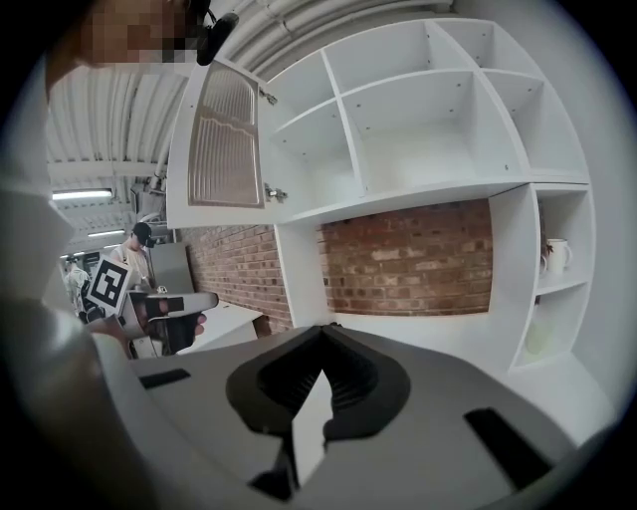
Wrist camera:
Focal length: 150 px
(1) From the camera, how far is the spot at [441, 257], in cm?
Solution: 51.4
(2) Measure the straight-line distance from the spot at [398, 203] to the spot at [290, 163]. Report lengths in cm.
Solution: 43.6
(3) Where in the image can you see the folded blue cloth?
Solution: No folded blue cloth visible
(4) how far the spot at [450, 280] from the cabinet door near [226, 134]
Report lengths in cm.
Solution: 93.4
